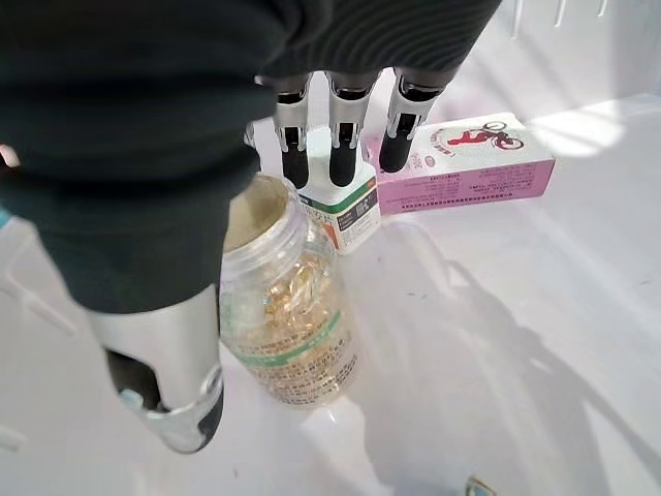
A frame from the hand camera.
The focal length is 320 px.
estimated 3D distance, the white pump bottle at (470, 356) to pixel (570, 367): Not visible.
distance pixel (275, 150) to pixel (450, 239): 14.3 centimetres.
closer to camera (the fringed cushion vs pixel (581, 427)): Not in view.
depth to the pink box: 20.1 centimetres.
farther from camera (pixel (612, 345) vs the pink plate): Pink plate not visible.
